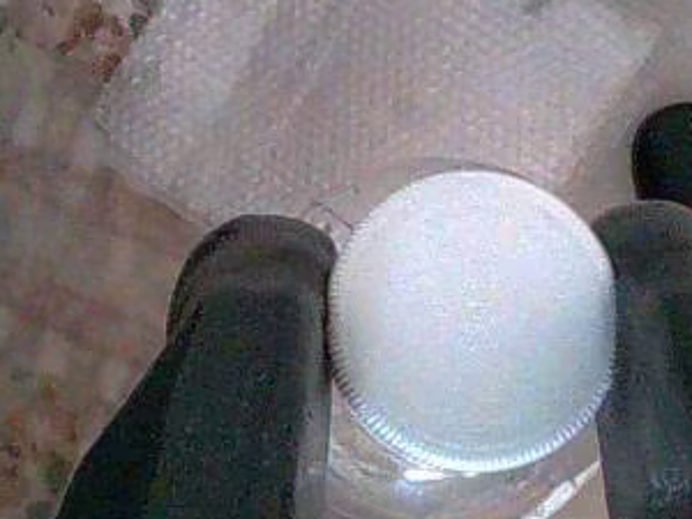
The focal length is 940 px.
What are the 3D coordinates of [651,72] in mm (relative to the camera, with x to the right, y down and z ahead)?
(199, -122, 596)

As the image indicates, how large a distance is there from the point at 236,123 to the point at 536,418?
60.6cm

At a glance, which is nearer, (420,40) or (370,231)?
(370,231)

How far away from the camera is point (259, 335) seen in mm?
76

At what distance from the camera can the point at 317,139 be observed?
25.76 inches

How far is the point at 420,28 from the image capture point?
620 mm

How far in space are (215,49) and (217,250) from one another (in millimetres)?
600

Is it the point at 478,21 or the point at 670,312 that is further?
the point at 478,21

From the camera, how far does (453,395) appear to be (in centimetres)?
8.7

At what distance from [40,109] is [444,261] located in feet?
2.314

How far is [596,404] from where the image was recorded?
89mm

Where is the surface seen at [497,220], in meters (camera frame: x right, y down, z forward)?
(0.015, -0.004, 0.090)

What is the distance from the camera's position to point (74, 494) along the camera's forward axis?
6.9cm

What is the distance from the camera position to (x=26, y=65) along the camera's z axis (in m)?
0.737

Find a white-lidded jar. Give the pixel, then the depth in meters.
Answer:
(469, 344), 0.087 meters

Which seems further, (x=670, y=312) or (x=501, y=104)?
(x=501, y=104)

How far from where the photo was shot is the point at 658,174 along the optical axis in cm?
57.4
